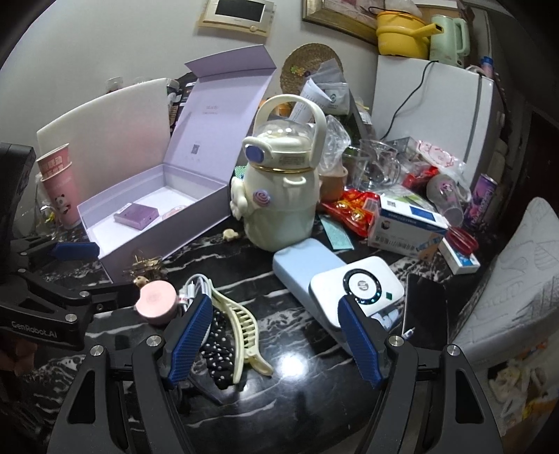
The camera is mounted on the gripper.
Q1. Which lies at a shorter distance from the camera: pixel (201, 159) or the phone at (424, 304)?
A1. phone at (424, 304)

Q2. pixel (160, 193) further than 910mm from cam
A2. No

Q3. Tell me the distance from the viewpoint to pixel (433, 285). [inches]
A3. 9.5

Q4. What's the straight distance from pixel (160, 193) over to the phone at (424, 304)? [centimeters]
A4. 52.5

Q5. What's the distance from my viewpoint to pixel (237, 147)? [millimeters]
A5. 320

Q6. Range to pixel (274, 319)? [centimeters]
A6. 21.8

